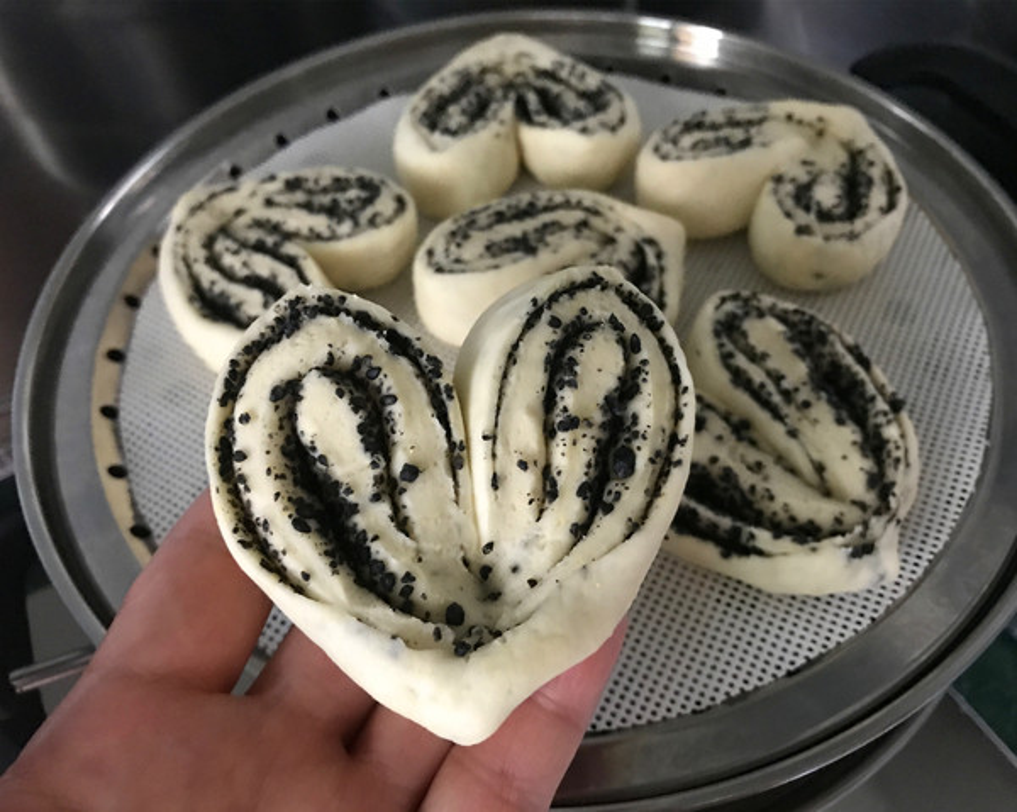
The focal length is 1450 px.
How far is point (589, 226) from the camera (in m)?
0.393
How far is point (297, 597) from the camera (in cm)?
27.0
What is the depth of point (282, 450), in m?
0.284
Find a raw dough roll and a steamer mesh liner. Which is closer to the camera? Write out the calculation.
Raw dough roll: pixel (451, 495), depth ~ 28.1 cm
Steamer mesh liner: pixel (675, 599), depth ~ 34.4 cm
Compare the depths: 28.1 < 34.4
Closer: raw dough roll
